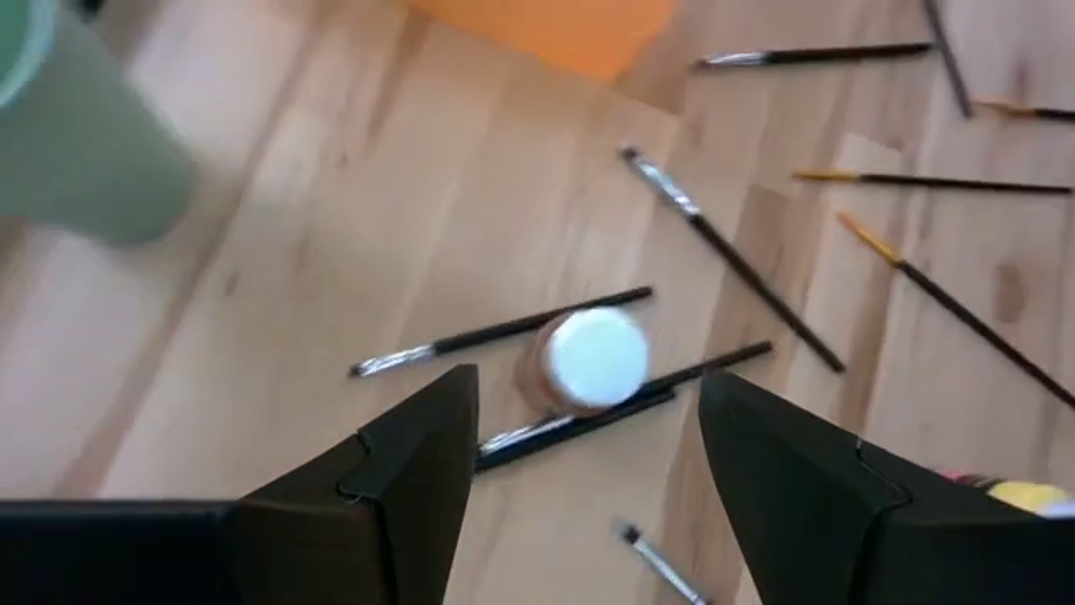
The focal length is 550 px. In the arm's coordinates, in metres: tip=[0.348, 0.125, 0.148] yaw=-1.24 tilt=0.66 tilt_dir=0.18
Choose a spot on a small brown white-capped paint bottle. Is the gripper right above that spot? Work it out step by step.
Small brown white-capped paint bottle: pixel (583, 367)
Spot straight below the gripper: (531, 443)
Gap right in the picture ≈ 0.005 m
Gap up in the picture ≈ 0.014 m
Picture right, in the arm's axes = (cos(yaw), sin(yaw)) = (cos(-1.24), sin(-1.24)) = (0.325, -0.946)
Picture up, in the arm's axes = (-sin(yaw), cos(yaw)) = (0.946, 0.325)
Move = gap right · picture right + gap up · picture up = 0.005 · (0.325, -0.946) + 0.014 · (0.946, 0.325) = (0.015, 0.000) m
Goal = tip + move = (0.348, 0.125) + (0.015, 0.000) = (0.363, 0.125) m
Distance to move = √(0.015² + 0.000²) = 0.015 m
Lined up (within 0.02 m)? 0.015 < 0.02, so yes
